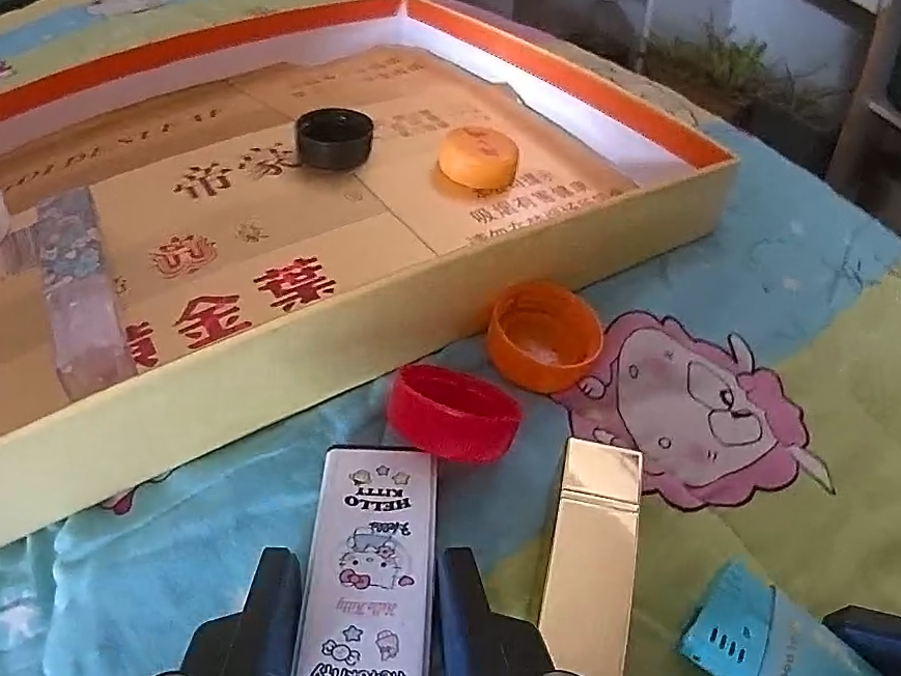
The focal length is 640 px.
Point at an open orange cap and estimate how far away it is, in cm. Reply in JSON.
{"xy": [542, 335], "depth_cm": 17.2}
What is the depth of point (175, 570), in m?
0.131
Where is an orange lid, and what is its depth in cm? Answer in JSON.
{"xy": [477, 156], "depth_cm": 22.1}
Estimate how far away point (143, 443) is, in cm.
13.5
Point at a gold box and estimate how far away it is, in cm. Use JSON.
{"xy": [595, 563], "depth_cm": 11.6}
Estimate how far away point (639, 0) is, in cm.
124.9
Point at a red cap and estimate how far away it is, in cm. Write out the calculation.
Location: (452, 413)
Opposite edges: (388, 397), (516, 435)
Size in the image = √((516 - 388)² + (435 - 397)²) = 134 px
True size ≈ 2.9 cm
Depth = focal length × true size / size in the image = 640 × 2.9 / 134 = 13.9 cm
